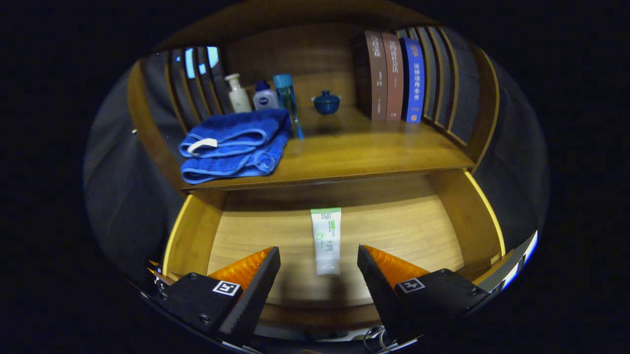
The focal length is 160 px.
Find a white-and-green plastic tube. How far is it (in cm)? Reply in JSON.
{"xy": [326, 239], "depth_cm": 24.9}
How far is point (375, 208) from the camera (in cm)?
29.2
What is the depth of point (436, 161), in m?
0.199
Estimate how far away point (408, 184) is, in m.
0.322
